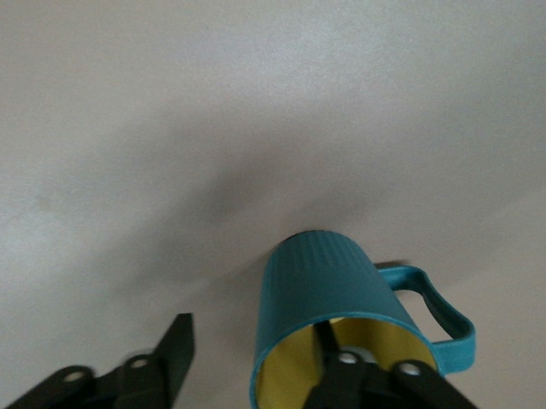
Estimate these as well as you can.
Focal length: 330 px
how far to the cup at (324, 273) from the fingertips
Roughly is fine. Don't use digits.
Answer: Four centimetres.
